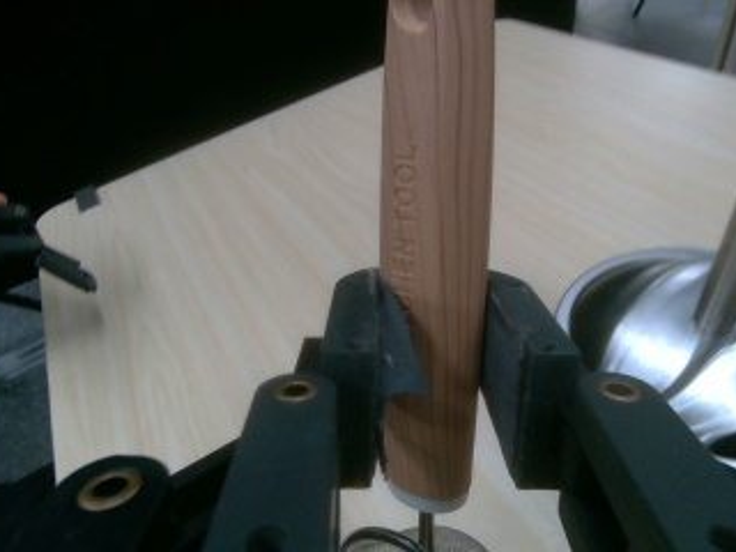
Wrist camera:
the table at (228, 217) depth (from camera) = 16.8in
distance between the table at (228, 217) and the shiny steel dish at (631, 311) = 12.3in
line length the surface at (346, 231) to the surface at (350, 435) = 12.0in
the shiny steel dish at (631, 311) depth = 10.6in
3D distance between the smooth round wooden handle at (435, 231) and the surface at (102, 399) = 11.6in
